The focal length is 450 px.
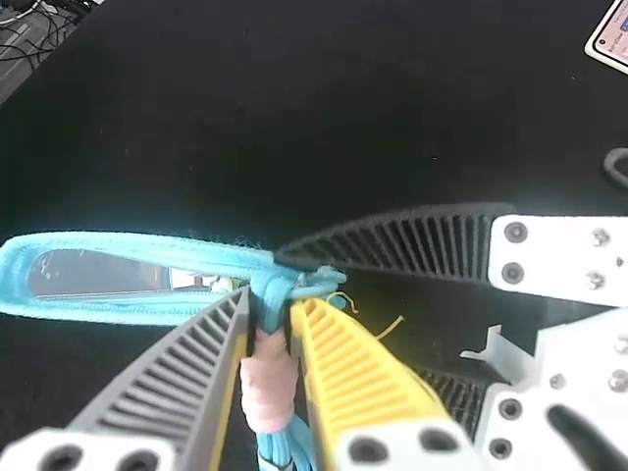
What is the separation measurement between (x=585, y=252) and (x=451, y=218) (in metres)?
0.04

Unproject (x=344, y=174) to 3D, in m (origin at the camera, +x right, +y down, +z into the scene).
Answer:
(0.038, -0.051, 0.408)

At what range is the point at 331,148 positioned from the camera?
0.42 m

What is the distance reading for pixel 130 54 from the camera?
50.1 cm

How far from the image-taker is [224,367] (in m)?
0.10

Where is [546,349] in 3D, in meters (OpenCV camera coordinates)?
(0.070, 0.035, 0.129)

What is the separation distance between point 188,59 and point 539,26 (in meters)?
0.36

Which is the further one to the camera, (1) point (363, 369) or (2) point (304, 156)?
(2) point (304, 156)

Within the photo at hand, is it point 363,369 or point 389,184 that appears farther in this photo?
point 389,184

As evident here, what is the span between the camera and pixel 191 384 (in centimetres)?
9.3

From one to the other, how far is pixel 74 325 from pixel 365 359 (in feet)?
1.23

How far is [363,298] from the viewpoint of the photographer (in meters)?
0.37

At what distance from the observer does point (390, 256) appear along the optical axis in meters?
0.15

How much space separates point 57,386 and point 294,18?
42.6 cm

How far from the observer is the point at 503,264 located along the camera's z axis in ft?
0.44

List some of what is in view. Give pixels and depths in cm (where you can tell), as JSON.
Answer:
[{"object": "white card", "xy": [611, 41], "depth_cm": 41.7}, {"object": "blue pouch", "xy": [118, 280]}]

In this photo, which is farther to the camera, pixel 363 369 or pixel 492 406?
pixel 492 406

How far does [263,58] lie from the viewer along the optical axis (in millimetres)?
471
